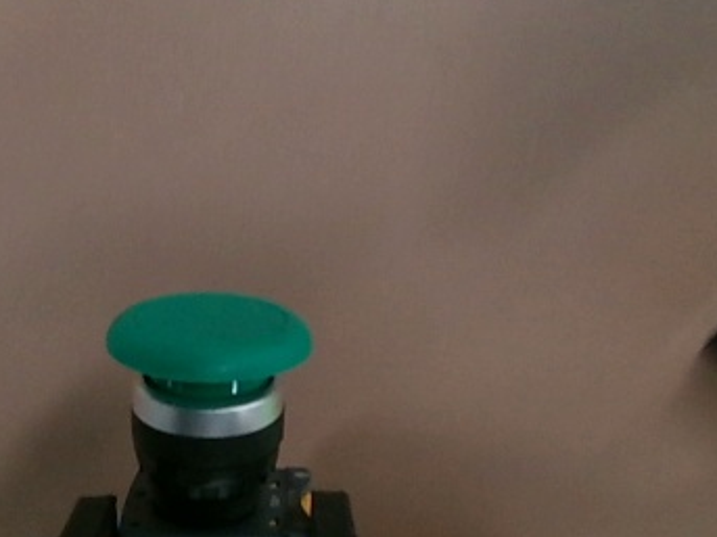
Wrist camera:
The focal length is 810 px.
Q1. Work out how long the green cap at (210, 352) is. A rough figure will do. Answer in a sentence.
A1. The physical length of the green cap at (210, 352) comes to roughly 0.04m.

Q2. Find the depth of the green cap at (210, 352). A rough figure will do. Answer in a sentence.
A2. The distance from the camera to the green cap at (210, 352) is 0.15m.

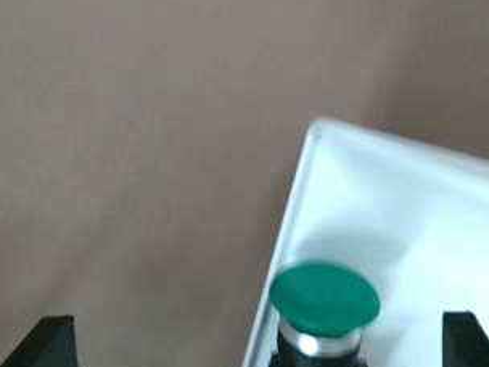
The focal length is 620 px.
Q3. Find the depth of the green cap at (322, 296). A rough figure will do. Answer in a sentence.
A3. The distance from the camera to the green cap at (322, 296) is 0.21m.

